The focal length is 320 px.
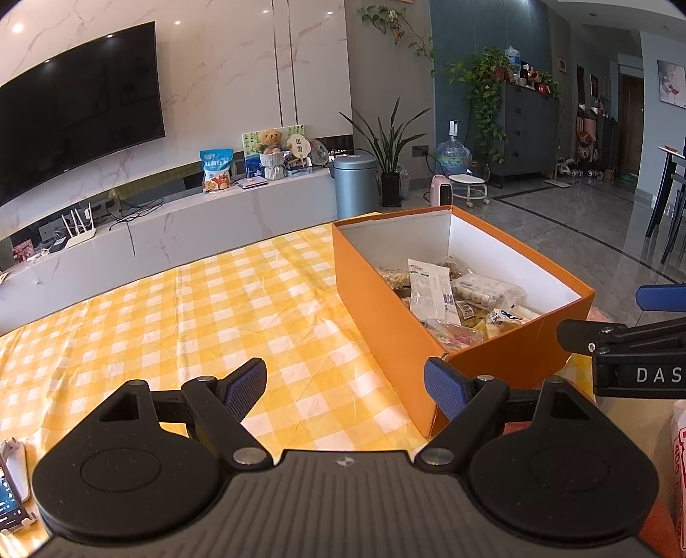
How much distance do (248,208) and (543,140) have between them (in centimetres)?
284.9

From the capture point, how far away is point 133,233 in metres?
1.343

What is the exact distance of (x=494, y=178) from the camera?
97.82 inches

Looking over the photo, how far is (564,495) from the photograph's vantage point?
4.1cm

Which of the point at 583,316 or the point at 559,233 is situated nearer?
the point at 583,316

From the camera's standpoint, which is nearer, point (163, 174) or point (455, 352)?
point (455, 352)

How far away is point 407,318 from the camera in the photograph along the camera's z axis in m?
0.252

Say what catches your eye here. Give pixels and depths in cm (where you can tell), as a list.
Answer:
- white packet (431, 287): 39.1 cm
- white stand (21, 472)

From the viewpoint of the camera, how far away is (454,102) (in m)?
2.186

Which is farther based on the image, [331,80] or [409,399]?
[331,80]

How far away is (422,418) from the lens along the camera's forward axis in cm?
26.6

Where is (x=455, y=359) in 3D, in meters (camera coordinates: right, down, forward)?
(0.076, 0.050, 0.209)

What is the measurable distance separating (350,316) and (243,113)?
5.403ft

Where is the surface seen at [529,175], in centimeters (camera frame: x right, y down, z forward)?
(194.1, -117.7, 284.2)

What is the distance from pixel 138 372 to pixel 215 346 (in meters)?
0.121

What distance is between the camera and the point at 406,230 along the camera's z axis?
0.488m

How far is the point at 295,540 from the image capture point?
40mm

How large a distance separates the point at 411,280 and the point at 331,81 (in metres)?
1.857
